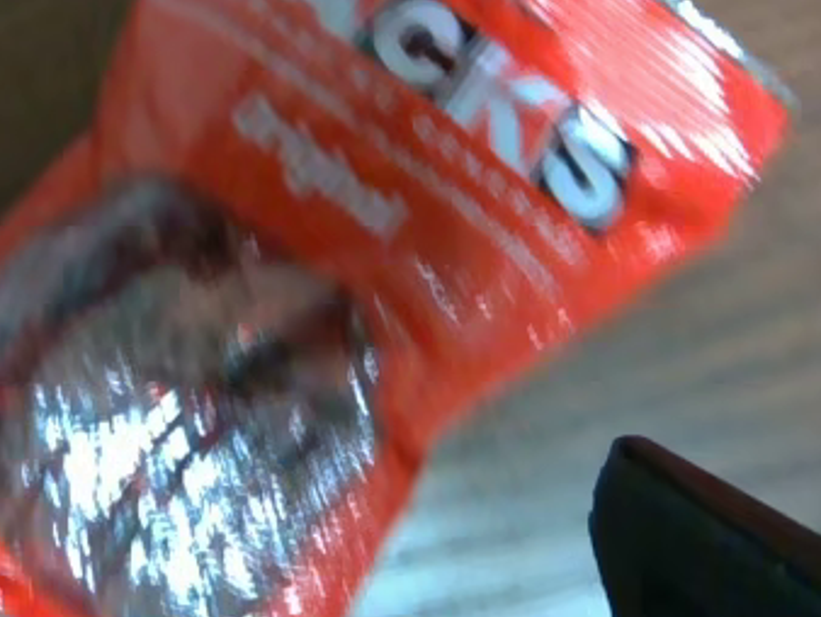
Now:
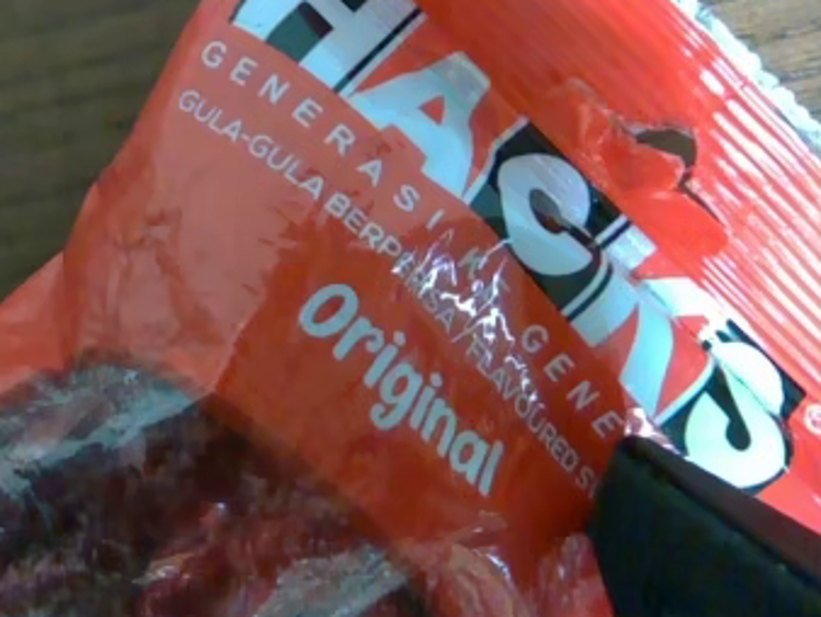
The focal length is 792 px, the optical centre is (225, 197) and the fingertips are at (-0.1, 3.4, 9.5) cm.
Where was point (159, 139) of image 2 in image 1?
[140, 25]
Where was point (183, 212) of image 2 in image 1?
[157, 71]
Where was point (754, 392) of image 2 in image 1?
[594, 150]
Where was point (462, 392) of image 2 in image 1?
[369, 171]
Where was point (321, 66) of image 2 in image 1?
out of view
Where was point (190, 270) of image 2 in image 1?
[164, 110]
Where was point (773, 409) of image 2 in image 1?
[612, 162]
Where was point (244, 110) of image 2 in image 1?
out of view
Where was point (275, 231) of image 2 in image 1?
[220, 77]
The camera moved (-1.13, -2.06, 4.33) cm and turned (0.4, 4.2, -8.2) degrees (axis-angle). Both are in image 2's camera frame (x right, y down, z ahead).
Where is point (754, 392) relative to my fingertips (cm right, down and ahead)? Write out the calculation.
Same point in image 1: (594, 150)
Lens distortion: small
Without the rotation = (594, 150) rotated by (-0.4, -4.2, 8.2) degrees = (528, 204)
Disparity in x = 528 − 754 = -226 px
Pixels from centre = 528 − 225 = 303 px
Depth = (focal length × move right − pixels from centre × move ahead) / disparity = (792 × (-1.13) − 303 × 4.33) / (-226) = (-894.96 − 1311.99) / (-226) = -2206.95 / (-226) = 9.8 cm
Right of the camera = (x − centre x) × depth / focal length = (754 − 225) × 9.8 / 792 = 6.5 cm
Down from the camera = (y − centre y) × depth / focal length = (392 − 197) × 9.8 / 792 = 2.4 cm
From the fingertips = (right, down, depth) − fingertips = (6.5, 2.4, 9.8) − (-0.1, 3.4, 9.5) = (6.6, -1.0, 0.3) cm
Would the fingertips close on that exact spot? no
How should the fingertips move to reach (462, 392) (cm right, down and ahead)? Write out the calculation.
Same point in image 1: (369, 171)
Lens distortion: small
Without the rotation = (369, 171) rotated by (-0.4, -4.2, 8.2) degrees = (312, 193)
Disparity in y = 193 − 392 = -199 px
Pixels from centre = 193 − 197 = -4 px
Depth = (focal length × move down − pixels from centre × move ahead) / disparity = (792 × (-2.06) − (-4) × 4.33) / (-199) = (-1631.52 − (-17.32)) / (-199) = -1614.2 / (-199) = 8.1 cm
Right of the camera = (x − centre x) × depth / focal length = (462 − 225) × 8.1 / 792 = 2.4 cm
Down from the camera = (y − centre y) × depth / focal length = (392 − 197) × 8.1 / 792 = 2.0 cm
From the fingertips = (right, down, depth) − fingertips = (2.4, 2.0, 8.1) − (-0.1, 3.4, 9.5) = (2.5, -1.4, -1.4) cm
Would the fingertips close on that exact spot? no
